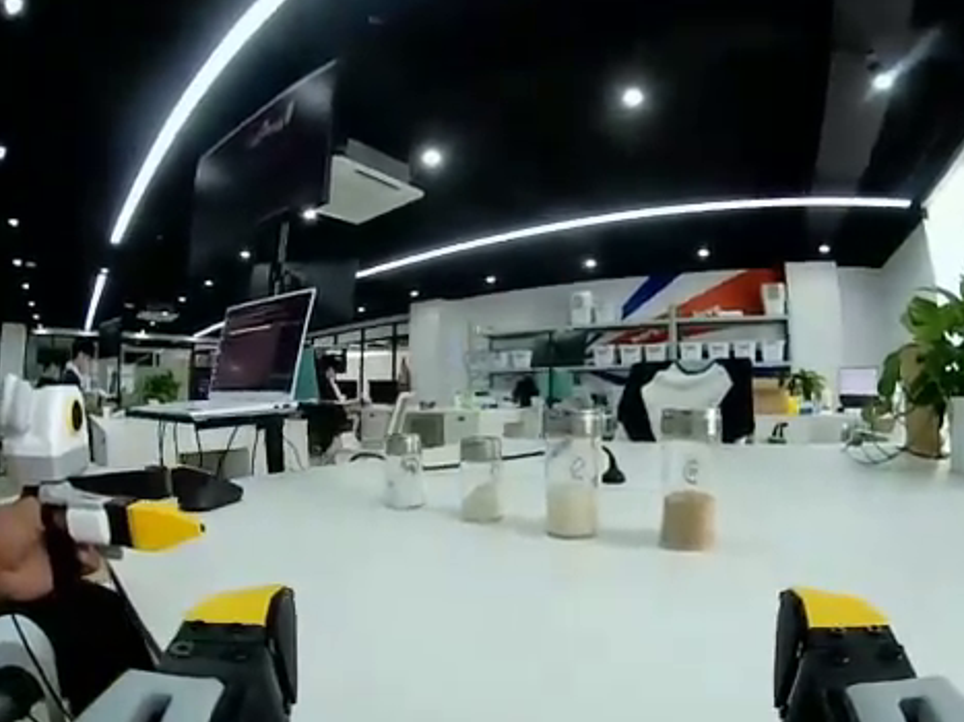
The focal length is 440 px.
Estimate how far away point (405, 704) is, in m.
0.150
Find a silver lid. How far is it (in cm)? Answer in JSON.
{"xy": [690, 425], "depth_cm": 34.5}
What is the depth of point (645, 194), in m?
3.943
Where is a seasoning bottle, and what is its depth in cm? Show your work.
Location: (570, 430)
Opposite edges: (545, 474), (599, 474)
Size in pixels = 599 - 545 = 54 px
Real size: about 5.0 cm
Distance from the camera = focal length * real size / size in pixels = 440 * 5.0 / 54 = 40.7 cm
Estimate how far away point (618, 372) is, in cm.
528.3
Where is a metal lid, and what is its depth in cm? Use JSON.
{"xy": [401, 442], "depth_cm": 49.0}
